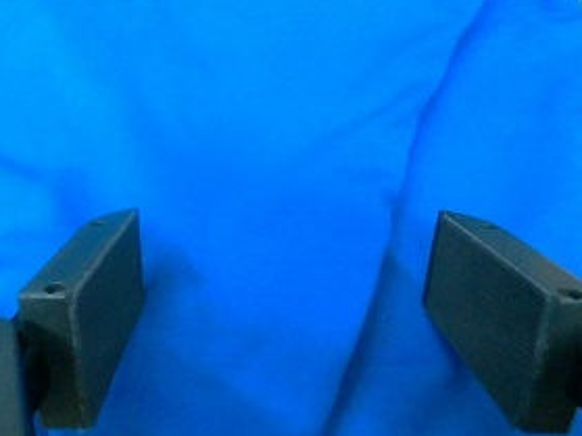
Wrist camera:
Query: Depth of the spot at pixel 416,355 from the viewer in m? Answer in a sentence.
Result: The spot at pixel 416,355 sits 0.101 m from the camera.
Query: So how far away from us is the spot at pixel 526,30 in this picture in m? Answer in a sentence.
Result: From the viewpoint of this photo, the spot at pixel 526,30 is 0.154 m away.
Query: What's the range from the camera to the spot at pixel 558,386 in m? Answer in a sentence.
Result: From where the picture was taken, the spot at pixel 558,386 is about 0.073 m away.
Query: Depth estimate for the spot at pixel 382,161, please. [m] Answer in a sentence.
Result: The photo places the spot at pixel 382,161 at a depth of 0.124 m.
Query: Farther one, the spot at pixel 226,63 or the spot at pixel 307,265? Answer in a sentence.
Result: When the spot at pixel 226,63 and the spot at pixel 307,265 are compared by camera distance, the farther is the spot at pixel 226,63.
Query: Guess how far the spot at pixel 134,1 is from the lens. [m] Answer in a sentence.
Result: Seen from the camera, the spot at pixel 134,1 lies at a depth of 0.149 m.
